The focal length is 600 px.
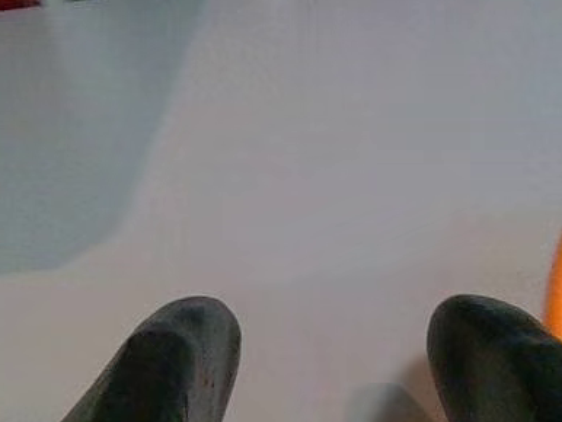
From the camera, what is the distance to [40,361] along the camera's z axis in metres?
0.171

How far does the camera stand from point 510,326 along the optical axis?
81 mm

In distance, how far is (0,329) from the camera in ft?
0.608

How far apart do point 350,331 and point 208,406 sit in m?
0.088

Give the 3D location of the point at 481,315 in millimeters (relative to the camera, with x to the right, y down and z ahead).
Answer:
(31, 16, 89)

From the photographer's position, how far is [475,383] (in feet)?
0.277

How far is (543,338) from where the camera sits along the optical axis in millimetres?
76

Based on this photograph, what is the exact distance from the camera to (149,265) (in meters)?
0.205

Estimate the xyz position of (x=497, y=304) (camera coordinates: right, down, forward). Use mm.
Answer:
(35, 15, 93)

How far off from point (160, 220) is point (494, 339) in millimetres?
169

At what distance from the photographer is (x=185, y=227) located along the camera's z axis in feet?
0.732

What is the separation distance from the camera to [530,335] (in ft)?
0.253

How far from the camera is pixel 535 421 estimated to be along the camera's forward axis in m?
0.065

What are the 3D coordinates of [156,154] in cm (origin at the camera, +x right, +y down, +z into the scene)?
(-5.9, -2.6, 27.8)
